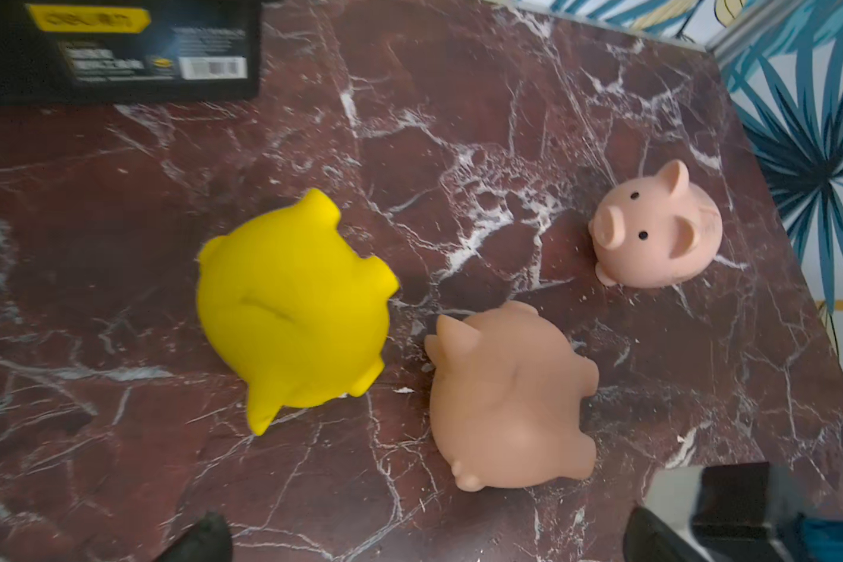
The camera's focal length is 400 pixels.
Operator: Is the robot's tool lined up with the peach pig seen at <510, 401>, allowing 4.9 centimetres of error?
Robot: Nope
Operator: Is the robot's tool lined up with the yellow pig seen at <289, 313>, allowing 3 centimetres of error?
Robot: Nope
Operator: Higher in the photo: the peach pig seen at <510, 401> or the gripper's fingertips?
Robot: The peach pig seen at <510, 401> is higher in the photo.
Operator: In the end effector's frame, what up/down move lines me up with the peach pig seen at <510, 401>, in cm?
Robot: Go 7.1 centimetres down.
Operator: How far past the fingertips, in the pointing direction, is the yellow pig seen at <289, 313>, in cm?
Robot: I'd say 11.8 centimetres.
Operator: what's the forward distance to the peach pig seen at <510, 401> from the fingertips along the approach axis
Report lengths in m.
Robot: 0.125 metres in the pointing direction.
